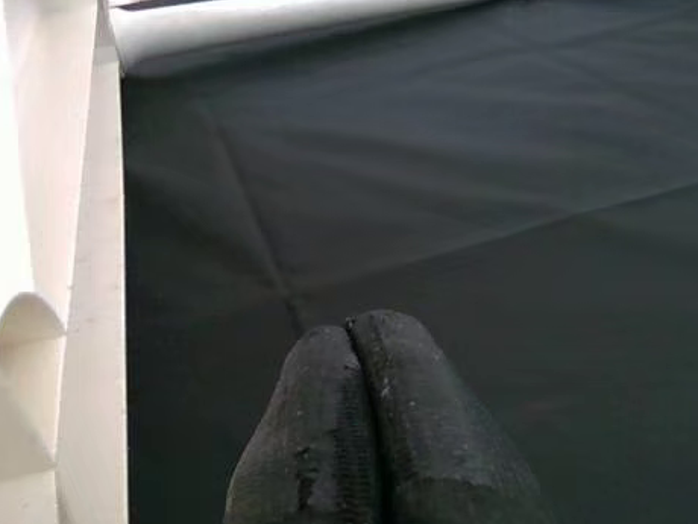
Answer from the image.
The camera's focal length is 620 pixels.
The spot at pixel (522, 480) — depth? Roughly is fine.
6cm.
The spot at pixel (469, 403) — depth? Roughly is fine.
7cm.
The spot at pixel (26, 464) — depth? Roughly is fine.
11cm.
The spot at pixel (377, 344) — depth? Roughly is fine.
8cm.
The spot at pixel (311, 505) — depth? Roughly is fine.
6cm.
